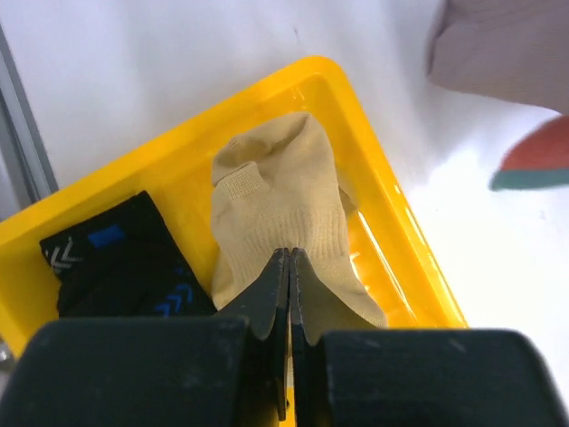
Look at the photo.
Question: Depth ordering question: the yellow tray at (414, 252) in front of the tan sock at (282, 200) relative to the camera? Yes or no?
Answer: No

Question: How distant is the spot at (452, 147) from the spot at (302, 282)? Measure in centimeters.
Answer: I'd say 21.5 cm.

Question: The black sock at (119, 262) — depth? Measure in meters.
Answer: 0.233 m, roughly.

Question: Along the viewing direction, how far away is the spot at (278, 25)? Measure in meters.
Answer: 0.251 m.

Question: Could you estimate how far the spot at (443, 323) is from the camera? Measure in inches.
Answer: Its depth is about 8.8 in.

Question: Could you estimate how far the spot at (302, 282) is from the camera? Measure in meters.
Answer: It's roughly 0.104 m from the lens.

